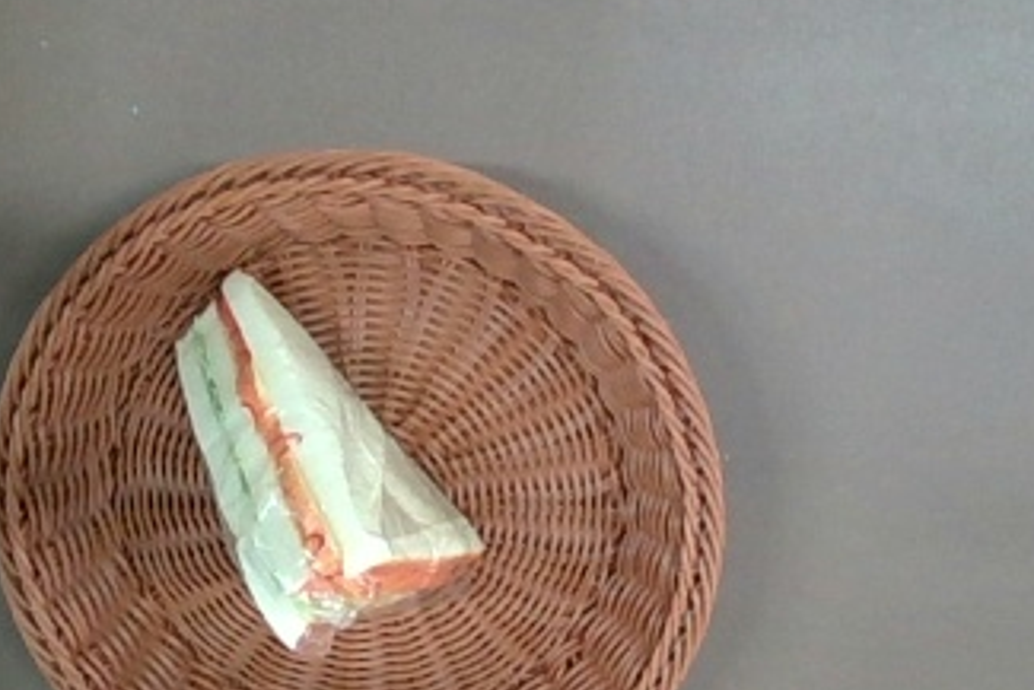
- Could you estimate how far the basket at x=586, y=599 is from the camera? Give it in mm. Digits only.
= 534
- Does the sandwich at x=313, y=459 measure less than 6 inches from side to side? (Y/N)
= Y
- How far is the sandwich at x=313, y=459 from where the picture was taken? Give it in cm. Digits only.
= 43.2
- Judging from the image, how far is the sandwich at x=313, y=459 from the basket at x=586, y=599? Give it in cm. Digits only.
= 15.9
